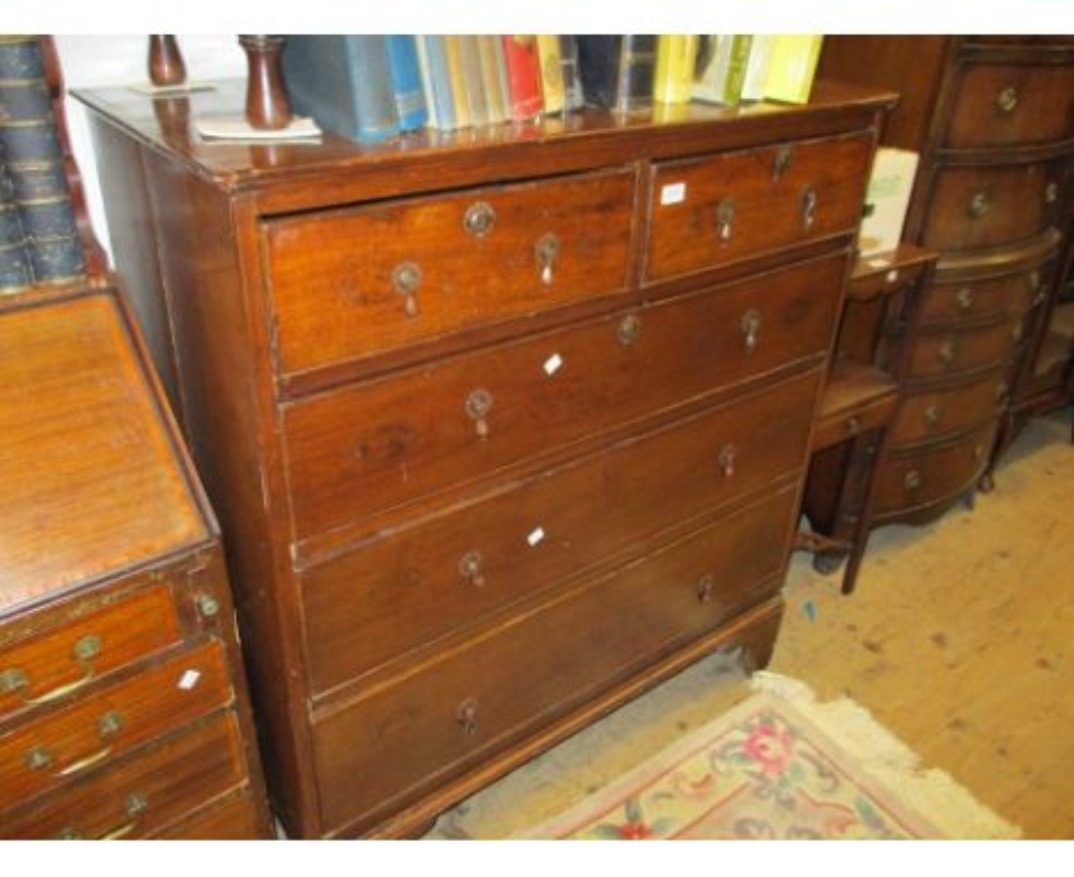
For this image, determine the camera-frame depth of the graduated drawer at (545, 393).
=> The graduated drawer at (545, 393) appears at a camera distance of 1.81 meters.
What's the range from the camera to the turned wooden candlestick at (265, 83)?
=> The depth of the turned wooden candlestick at (265, 83) is 1.55 meters.
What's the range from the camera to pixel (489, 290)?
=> From where the picture was taken, pixel (489, 290) is about 1.67 meters away.
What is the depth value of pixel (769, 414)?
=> The range from the camera to pixel (769, 414) is 2.20 meters.
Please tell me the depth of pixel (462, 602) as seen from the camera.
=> Seen from the camera, pixel (462, 602) lies at a depth of 1.90 meters.
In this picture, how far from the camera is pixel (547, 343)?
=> Pixel (547, 343) sits 1.77 meters from the camera.
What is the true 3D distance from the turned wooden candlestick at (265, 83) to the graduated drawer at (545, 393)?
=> Taking depth into account, the turned wooden candlestick at (265, 83) and the graduated drawer at (545, 393) are 0.57 meters apart.
